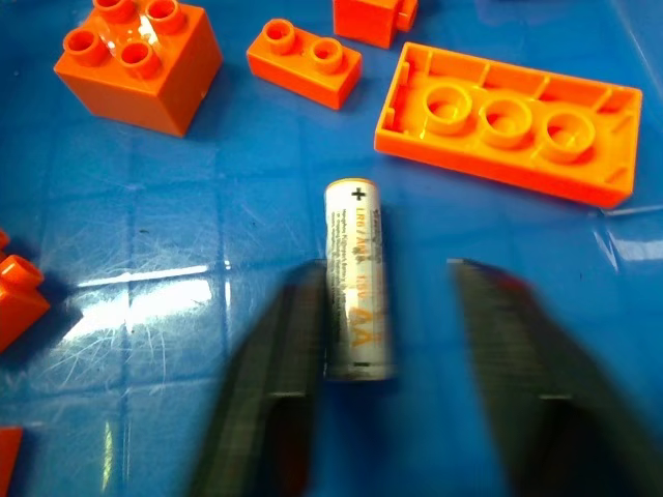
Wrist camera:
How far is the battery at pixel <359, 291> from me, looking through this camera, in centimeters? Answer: It's about 9.4 centimeters away.
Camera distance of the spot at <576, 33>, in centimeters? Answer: It's about 13.9 centimeters away.
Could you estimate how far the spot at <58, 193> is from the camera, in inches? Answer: About 4.7 inches.
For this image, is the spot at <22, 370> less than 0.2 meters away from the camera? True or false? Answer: True
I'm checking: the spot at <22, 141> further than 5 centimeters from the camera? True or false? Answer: True
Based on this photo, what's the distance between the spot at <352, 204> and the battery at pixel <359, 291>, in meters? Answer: They're about 0.022 meters apart.
